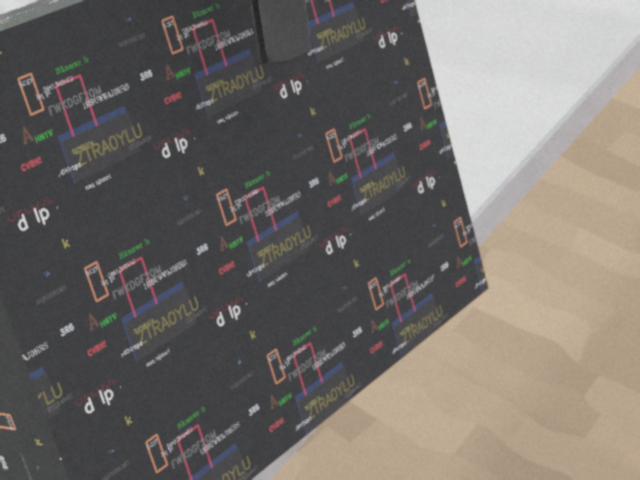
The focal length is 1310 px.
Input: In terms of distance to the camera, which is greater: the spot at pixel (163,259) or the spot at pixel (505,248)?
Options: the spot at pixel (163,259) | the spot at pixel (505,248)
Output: the spot at pixel (505,248)
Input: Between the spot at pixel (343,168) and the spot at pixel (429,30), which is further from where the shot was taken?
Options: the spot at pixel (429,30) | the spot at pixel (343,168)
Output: the spot at pixel (429,30)
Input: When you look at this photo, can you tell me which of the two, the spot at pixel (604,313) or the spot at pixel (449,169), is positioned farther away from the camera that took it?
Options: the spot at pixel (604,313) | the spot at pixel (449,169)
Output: the spot at pixel (604,313)
